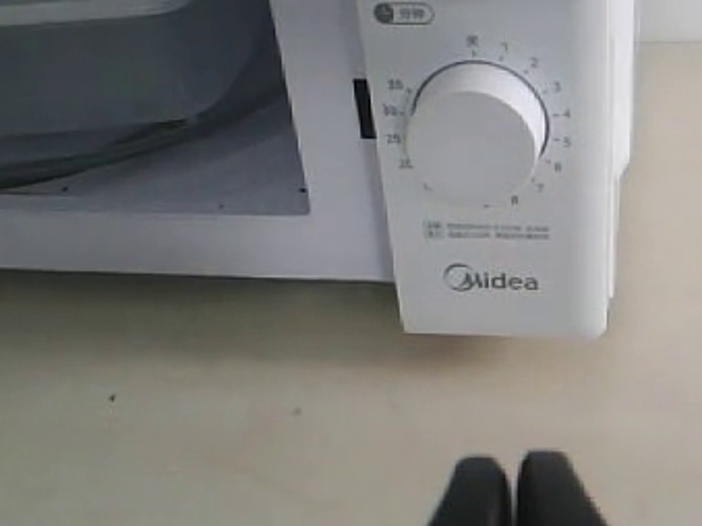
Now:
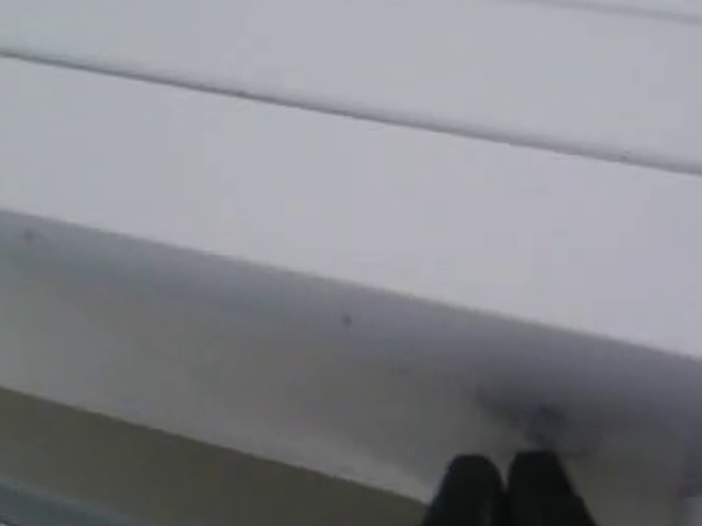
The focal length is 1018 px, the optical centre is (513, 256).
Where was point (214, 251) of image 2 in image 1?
out of view
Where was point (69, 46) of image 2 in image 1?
out of view
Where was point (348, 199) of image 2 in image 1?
out of view
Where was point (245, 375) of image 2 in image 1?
out of view
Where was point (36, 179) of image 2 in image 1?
out of view
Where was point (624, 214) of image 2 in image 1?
out of view
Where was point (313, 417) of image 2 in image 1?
out of view
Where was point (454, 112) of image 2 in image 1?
out of view
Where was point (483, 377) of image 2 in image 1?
out of view
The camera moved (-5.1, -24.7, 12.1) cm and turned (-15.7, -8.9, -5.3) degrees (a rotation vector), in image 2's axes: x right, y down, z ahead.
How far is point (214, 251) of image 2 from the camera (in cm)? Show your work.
Same point in image 1: out of view, so can't triangulate
Depth by eye ≈ 11.4 cm
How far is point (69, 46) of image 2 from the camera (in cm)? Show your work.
Same point in image 1: out of view, so can't triangulate
Depth by eye ≈ 14.0 cm
